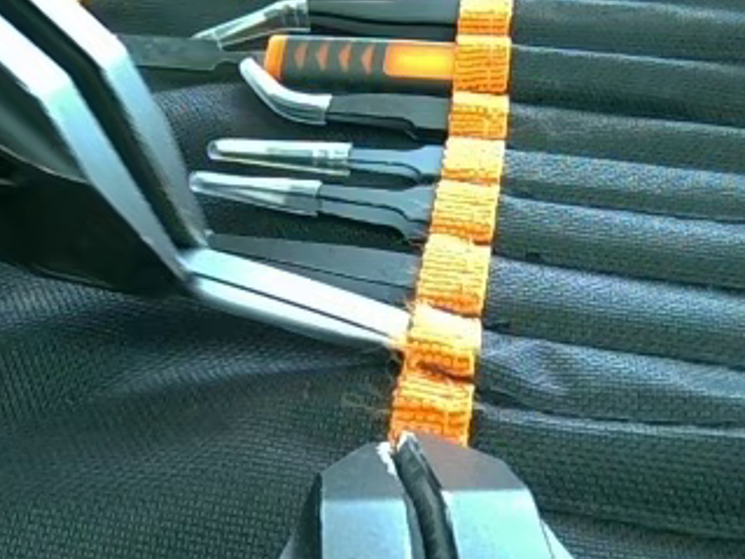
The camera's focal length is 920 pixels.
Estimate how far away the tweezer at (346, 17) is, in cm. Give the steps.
Actual size ~ 4.8 cm
Edge pixels: (232, 20), (456, 15)
Size in the image = sqrt((456 - 232)**2 + (20 - 15)**2) = 224 px
Depth = focal length * actual size / size in the image = 920 * 4.8 / 224 = 19.7 cm
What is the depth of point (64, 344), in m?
0.142
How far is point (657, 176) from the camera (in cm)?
15.9
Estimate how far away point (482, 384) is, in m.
0.126
